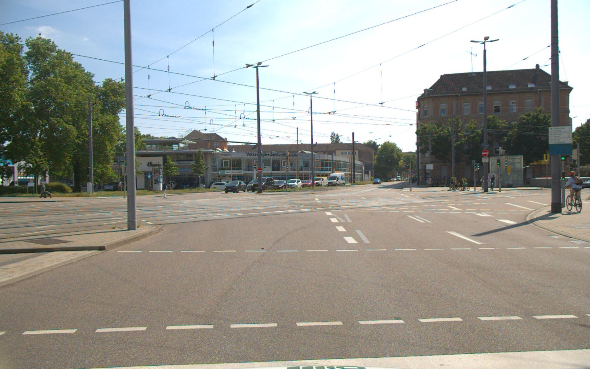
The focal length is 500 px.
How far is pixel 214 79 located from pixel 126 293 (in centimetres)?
1493

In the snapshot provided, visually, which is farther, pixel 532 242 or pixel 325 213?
pixel 325 213

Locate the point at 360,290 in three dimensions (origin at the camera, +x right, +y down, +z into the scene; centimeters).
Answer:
(85, 146, 699)

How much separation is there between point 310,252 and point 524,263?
435 centimetres

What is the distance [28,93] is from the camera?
196ft

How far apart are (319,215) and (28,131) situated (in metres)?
61.5

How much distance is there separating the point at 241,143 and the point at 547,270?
48.8 meters

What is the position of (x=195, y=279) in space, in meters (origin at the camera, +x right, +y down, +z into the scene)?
(-1.64, 1.48, 7.83)

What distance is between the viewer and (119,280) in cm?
776

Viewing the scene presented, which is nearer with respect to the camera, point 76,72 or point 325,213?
point 325,213

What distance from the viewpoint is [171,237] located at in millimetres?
13509

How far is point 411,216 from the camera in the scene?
20.9 meters

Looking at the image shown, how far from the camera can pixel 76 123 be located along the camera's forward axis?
65017 mm

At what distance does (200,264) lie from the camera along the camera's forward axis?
9.27 meters

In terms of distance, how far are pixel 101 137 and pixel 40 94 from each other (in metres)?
18.7

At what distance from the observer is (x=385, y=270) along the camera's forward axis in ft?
28.7

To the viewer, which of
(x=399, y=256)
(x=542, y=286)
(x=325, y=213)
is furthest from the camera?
(x=325, y=213)

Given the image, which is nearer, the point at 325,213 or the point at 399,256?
the point at 399,256

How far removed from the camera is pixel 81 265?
29.5 feet

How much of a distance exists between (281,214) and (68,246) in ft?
38.2

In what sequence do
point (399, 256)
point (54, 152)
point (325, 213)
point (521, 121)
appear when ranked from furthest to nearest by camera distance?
1. point (521, 121)
2. point (54, 152)
3. point (325, 213)
4. point (399, 256)

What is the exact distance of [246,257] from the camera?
33.0 feet

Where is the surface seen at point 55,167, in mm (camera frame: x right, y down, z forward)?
(-38536, -2093, 78333)
